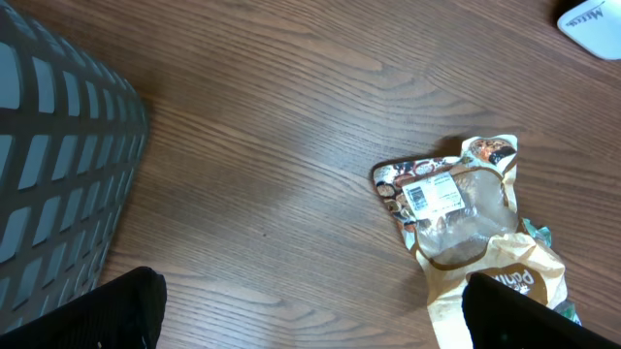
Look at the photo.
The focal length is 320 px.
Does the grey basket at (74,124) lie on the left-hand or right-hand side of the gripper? left
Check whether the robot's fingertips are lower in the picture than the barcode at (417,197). yes
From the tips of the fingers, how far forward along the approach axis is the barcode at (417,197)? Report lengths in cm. 20.8
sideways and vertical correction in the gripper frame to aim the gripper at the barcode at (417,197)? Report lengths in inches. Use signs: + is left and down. (-4.3, 3.5)
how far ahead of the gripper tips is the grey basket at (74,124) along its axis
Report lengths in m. 0.096
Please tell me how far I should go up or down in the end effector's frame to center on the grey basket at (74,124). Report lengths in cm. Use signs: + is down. -2.2
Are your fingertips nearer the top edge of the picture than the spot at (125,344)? yes
